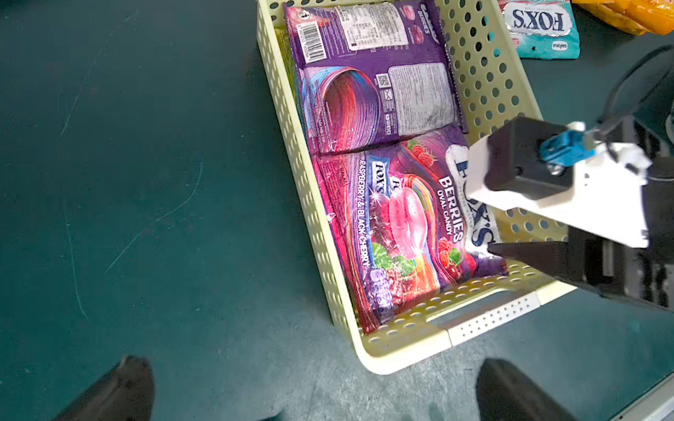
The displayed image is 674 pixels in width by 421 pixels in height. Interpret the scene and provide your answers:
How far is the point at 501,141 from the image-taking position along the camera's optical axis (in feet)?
0.571

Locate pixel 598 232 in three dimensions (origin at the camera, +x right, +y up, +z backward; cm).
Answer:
(12.9, -1.0, -18.4)

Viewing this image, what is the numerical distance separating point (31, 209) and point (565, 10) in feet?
1.883

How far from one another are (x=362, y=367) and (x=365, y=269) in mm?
99

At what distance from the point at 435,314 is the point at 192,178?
21.8cm

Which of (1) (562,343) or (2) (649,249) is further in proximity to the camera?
(1) (562,343)

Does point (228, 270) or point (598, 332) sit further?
point (598, 332)

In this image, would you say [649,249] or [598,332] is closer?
[649,249]

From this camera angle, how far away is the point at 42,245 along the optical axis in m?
0.253

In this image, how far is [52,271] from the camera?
0.828 ft

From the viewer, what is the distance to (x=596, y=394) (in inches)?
14.78

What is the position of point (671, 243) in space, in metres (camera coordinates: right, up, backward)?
(0.168, -0.015, -0.189)

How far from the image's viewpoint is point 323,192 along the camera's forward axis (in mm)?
273

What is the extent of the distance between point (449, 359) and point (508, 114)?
21.4cm

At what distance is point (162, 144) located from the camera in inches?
11.23

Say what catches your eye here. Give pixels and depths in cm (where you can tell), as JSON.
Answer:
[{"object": "purple packet", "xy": [373, 78], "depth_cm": 29.6}, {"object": "pale yellow basket", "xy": [297, 158]}]

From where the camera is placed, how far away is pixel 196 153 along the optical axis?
293 mm

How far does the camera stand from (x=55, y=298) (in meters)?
0.251
